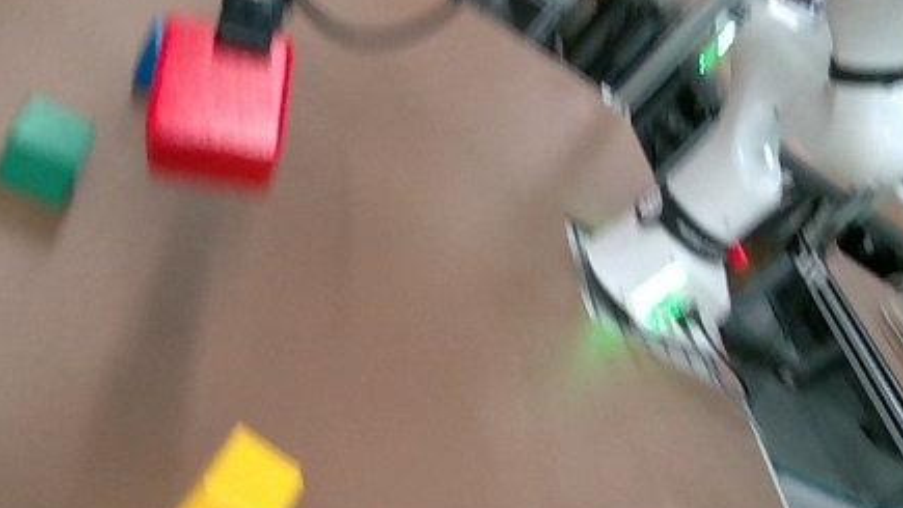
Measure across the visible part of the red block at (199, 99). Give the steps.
Real size ≈ 6.5 cm
Edges: (153, 90), (285, 116)
Size in the image = √((285 − 153)² + (116 − 90)²) = 135 px
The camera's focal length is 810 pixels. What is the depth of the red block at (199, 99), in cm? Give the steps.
Distance = focal length × real size / size in the image = 810 × 6.5 / 135 = 39.0 cm
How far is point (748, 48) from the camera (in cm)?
98.7
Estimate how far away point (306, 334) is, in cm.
67.2
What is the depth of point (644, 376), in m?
0.966
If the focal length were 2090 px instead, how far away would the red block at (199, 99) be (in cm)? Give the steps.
Distance = focal length × real size / size in the image = 2090 × 6.5 / 135 = 100.6 cm
